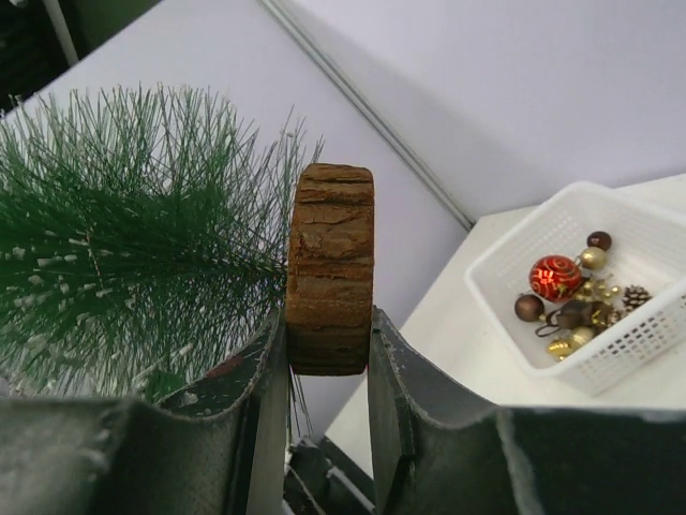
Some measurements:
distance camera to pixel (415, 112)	1.021 m
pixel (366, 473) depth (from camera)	0.758 m
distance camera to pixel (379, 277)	1.119 m
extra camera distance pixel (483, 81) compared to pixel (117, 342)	0.676 m
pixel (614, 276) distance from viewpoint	0.644 m
